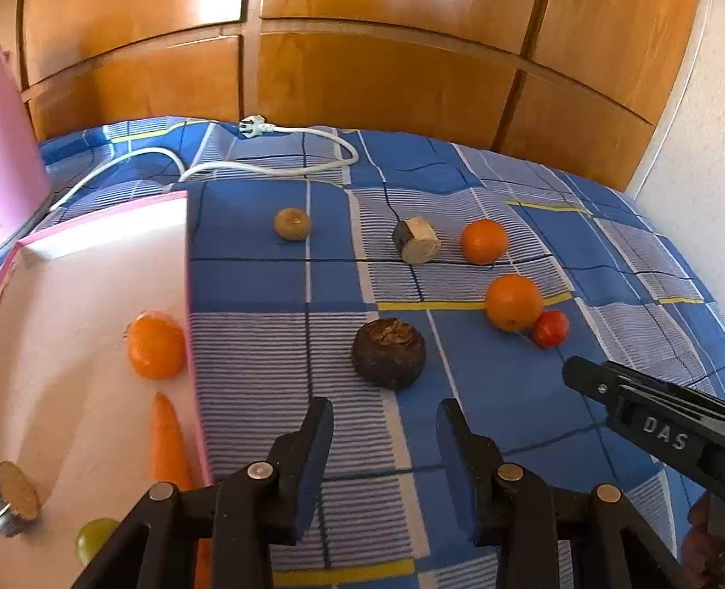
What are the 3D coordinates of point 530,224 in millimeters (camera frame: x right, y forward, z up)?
(180, 329, 78)

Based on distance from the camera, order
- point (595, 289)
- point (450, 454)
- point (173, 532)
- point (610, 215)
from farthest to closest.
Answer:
point (610, 215) > point (595, 289) > point (450, 454) > point (173, 532)

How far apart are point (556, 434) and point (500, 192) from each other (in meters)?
0.29

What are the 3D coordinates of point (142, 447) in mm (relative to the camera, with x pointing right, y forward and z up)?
(-111, 129, -73)

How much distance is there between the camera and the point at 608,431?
0.529 feet

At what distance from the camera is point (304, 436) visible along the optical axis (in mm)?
92

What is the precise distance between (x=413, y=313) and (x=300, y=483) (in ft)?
0.52

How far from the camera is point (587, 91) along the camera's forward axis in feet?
1.31

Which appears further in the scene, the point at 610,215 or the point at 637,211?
the point at 637,211

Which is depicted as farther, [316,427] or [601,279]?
[601,279]

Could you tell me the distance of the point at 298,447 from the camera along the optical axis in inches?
3.41

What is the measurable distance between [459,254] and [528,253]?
69 mm

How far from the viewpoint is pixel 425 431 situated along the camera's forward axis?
0.526ft

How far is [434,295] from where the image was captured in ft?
0.77

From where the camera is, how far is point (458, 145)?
442 millimetres

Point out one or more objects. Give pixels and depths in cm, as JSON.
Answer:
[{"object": "red tomato", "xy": [551, 328], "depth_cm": 20.0}, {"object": "carrot", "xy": [169, 446], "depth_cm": 11.6}, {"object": "pink tray", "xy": [111, 283], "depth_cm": 19.8}]

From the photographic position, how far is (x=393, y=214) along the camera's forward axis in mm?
295

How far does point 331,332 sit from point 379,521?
0.11m
